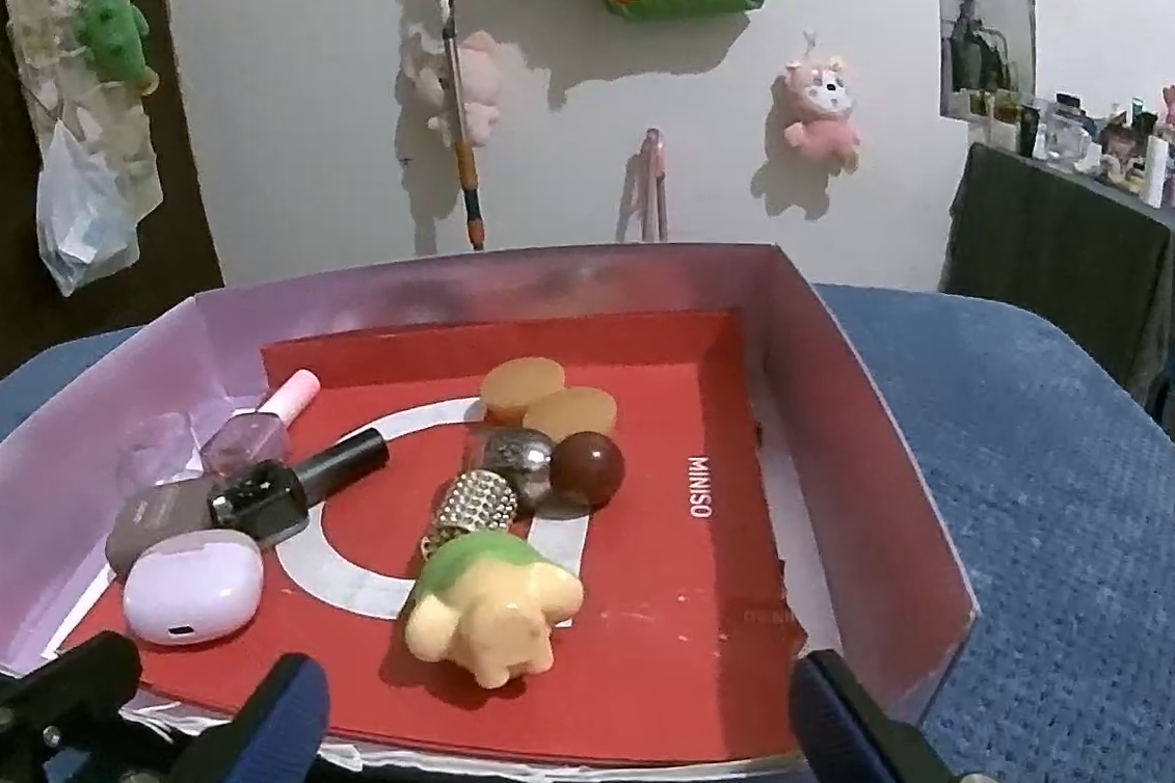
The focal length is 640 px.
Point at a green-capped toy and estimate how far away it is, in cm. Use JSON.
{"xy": [488, 600], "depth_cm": 15.6}
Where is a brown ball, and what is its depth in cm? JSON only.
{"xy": [586, 474], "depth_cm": 22.0}
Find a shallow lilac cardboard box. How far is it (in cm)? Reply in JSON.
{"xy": [875, 577], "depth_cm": 14.4}
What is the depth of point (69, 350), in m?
0.51
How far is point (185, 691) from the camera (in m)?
0.17
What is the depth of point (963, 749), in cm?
13.5
